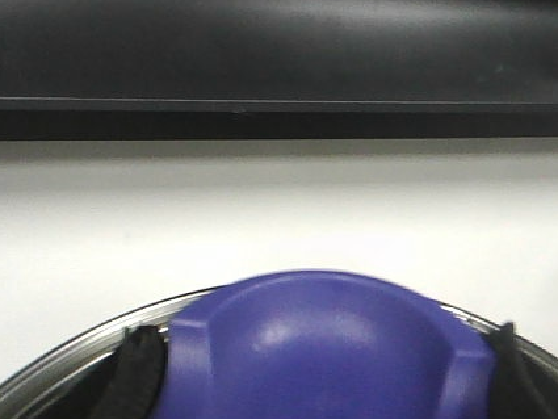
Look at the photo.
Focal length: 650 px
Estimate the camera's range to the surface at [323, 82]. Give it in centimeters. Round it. 37 centimeters.
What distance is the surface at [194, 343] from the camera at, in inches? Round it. 4 inches.
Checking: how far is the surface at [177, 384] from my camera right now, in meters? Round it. 0.11 meters.
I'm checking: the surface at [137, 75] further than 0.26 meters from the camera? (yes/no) Yes.
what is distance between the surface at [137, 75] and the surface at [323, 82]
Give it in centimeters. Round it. 10 centimeters.
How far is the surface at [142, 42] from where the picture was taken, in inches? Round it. 14 inches.
